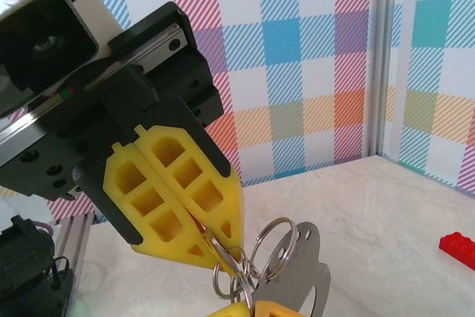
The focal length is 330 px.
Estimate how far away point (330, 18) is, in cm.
72.5
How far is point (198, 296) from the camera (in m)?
0.46
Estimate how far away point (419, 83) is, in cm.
71.3
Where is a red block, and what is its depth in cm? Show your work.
Location: (465, 250)
Edge pixels: (461, 261), (473, 241)
Apparent size = sqrt((473 - 461)**2 + (261 - 241)**2) = 23 px
Real size ~ 3.4 cm
Distance from the camera = focal length * real size / apparent size = 330 * 3.4 / 23 = 48.8 cm
